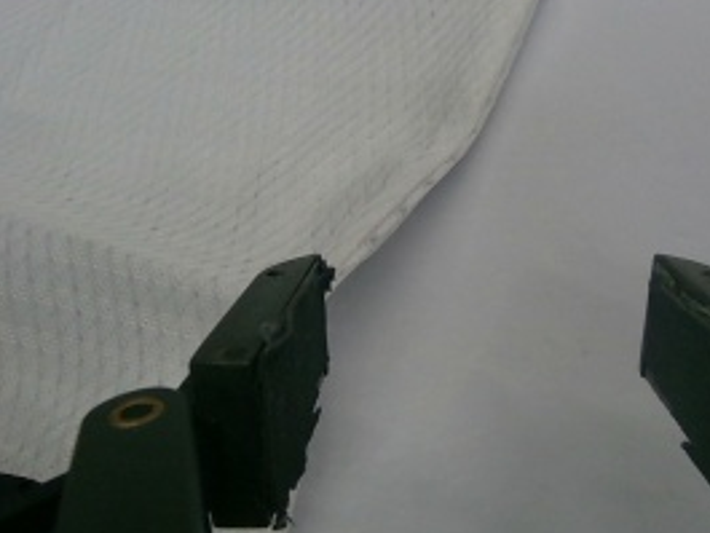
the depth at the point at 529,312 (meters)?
Around 0.159 m.
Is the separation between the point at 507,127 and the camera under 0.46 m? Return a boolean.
True
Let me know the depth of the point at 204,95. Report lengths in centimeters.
Around 22.7 cm.
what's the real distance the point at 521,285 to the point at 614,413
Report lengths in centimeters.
Around 4.3 cm.
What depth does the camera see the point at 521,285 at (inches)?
Around 6.4 in.
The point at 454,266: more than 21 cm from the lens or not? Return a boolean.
False
